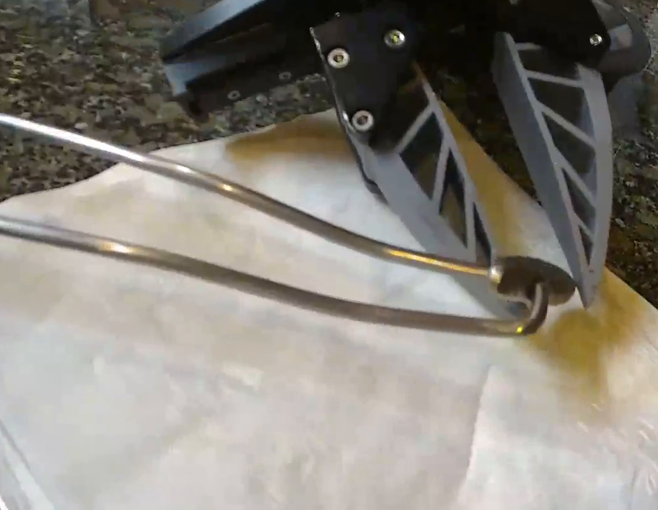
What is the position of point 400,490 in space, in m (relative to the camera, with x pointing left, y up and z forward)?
(-0.013, -0.049, 0.123)

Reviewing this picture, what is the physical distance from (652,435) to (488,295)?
58 millimetres

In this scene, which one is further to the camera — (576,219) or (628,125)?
(628,125)

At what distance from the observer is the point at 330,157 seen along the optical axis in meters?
0.209

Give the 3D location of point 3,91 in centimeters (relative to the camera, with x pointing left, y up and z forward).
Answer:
(14.2, 7.3, 28.5)

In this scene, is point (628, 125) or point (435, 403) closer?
point (435, 403)

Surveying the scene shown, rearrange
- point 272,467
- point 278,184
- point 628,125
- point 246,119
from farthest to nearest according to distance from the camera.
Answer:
point 628,125
point 246,119
point 278,184
point 272,467

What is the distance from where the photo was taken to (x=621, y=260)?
26.7cm

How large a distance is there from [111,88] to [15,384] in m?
0.196

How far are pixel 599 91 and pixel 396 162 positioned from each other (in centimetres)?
5.9

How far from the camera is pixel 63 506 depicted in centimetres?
10.8

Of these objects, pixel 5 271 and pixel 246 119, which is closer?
pixel 5 271

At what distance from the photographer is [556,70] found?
0.162m

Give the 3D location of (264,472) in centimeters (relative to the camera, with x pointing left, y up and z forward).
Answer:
(1.4, -4.2, 12.0)

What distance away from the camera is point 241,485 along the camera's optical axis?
11.7 cm

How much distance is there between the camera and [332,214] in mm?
190

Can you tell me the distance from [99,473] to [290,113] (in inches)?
8.54

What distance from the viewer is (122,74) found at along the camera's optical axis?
0.305m

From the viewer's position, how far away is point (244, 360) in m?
0.141

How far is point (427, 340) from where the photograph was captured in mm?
157

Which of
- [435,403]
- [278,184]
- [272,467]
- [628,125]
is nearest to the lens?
[272,467]

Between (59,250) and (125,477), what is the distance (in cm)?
6.6

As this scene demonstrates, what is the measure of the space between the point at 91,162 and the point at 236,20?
11.2cm
